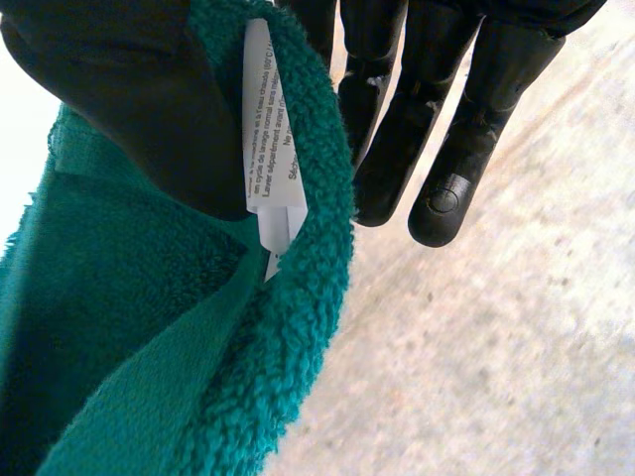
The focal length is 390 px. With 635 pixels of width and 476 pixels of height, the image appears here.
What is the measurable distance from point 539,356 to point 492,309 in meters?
0.083

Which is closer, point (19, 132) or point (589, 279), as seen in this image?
point (589, 279)

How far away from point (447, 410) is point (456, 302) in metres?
0.151

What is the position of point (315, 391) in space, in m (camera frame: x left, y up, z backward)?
(-0.002, -0.243, -0.605)

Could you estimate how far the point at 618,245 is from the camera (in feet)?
1.769

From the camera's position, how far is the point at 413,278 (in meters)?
0.611

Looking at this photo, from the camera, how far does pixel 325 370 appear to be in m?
0.609

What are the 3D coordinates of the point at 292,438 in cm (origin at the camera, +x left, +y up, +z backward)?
(3.3, -31.1, -59.2)

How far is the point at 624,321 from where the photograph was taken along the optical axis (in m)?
0.511

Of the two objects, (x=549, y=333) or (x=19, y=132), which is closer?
(x=549, y=333)

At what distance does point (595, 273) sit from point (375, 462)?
40.6 centimetres

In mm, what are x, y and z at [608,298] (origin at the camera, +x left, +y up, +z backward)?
(-399, -87, -524)

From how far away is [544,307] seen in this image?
0.544m

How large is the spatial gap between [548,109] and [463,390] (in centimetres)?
46.1

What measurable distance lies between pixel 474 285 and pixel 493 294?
2.8cm

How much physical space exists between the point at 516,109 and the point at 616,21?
0.709 ft

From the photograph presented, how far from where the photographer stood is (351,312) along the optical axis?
0.624 meters

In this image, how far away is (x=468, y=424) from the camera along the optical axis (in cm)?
52.9

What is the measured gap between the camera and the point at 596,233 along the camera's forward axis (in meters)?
0.553

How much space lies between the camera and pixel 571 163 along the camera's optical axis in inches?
23.27

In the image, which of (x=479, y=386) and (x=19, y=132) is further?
(x=19, y=132)
